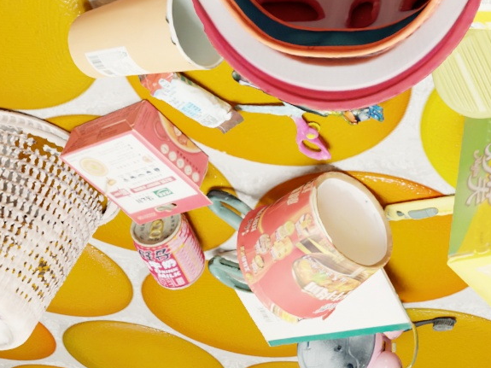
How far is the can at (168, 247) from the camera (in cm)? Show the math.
Opposite edges: (155, 219), (188, 286)
True size ≈ 8.7 cm
Size in the image = √((188 − 155)² + (286 − 219)²) = 75 px
Focal length ≈ 780 px
Depth = focal length × true size / size in the image = 780 × 8.7 / 75 = 90.5 cm
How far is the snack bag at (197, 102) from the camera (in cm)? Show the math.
Opposite edges: (145, 74), (234, 127)
True size ≈ 9.8 cm
Size in the image = √((234 − 145)² + (127 − 74)²) = 104 px
Depth = focal length × true size / size in the image = 780 × 9.8 / 104 = 73.5 cm
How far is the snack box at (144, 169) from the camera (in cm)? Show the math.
Opposite edges: (95, 119), (195, 209)
True size ≈ 14.2 cm
Size in the image = √((195 − 95)² + (209 − 119)²) = 135 px
Depth = focal length × true size / size in the image = 780 × 14.2 / 135 = 82.0 cm
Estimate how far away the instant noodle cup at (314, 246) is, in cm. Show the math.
Opposite edges: (248, 286), (385, 214)
True size ≈ 15.9 cm
Size in the image = √((385 − 248)² + (286 − 214)²) = 155 px
Depth = focal length × true size / size in the image = 780 × 15.9 / 155 = 80.0 cm
